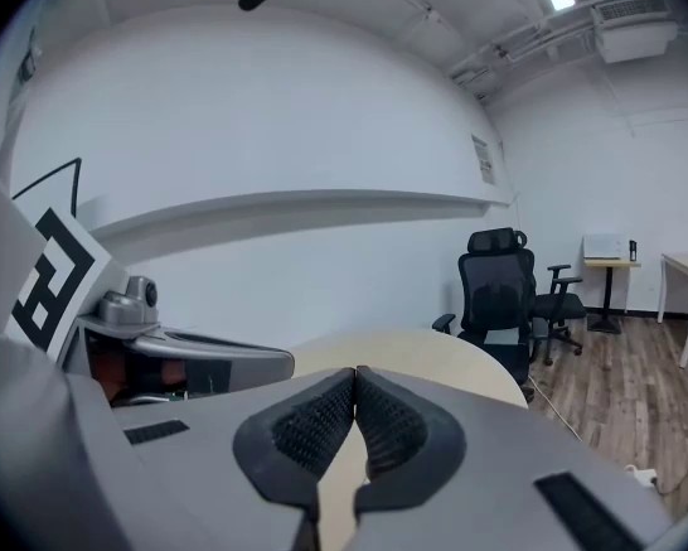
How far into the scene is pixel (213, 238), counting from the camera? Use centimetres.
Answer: around 80.2cm
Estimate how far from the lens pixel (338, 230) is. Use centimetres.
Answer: around 107.7cm
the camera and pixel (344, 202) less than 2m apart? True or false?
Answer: true
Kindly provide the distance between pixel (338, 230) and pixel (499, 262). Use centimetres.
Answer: around 111.6cm
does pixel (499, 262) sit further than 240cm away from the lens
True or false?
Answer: false
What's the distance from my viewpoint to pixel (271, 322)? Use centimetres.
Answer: around 92.7cm
